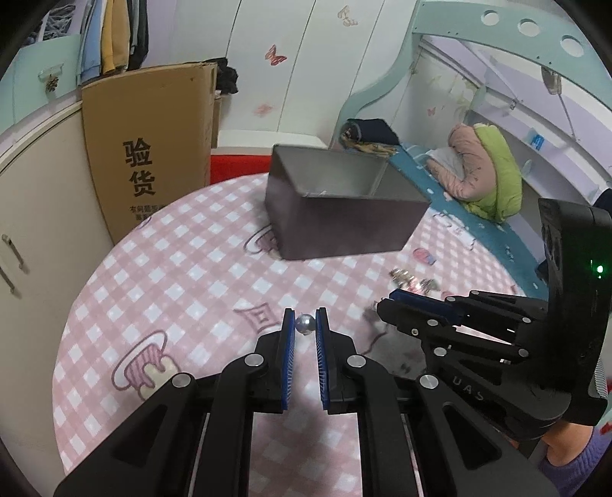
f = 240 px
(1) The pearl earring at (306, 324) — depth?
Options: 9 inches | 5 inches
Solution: 5 inches
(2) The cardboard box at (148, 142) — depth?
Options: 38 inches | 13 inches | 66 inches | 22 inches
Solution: 22 inches
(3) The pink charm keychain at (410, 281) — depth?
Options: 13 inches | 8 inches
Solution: 8 inches
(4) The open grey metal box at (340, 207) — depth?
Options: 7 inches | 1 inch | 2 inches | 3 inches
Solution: 7 inches
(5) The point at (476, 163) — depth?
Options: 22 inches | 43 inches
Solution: 43 inches
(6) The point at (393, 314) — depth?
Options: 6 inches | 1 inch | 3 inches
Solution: 6 inches
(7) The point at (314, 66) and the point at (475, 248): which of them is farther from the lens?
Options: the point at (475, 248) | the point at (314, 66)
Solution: the point at (314, 66)
